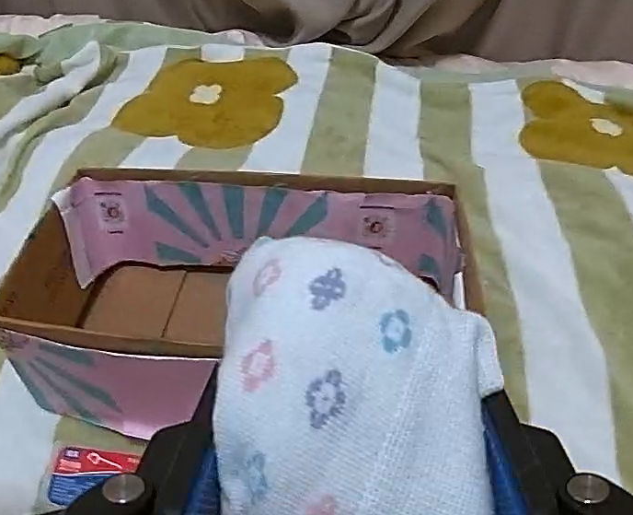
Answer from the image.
Which object, the surface at column 522, row 184 or the surface at column 420, row 403, has more distance to the camera? the surface at column 522, row 184
Compute the depth of the surface at column 413, row 104 in camera coordinates. 0.768 meters
the surface at column 140, row 275 further than 0.2 meters from cam yes
Range to the surface at column 199, row 219? 0.457 meters
The surface at column 346, row 363 — depth? 0.092 meters
The surface at column 319, row 321 — depth? 0.096 meters
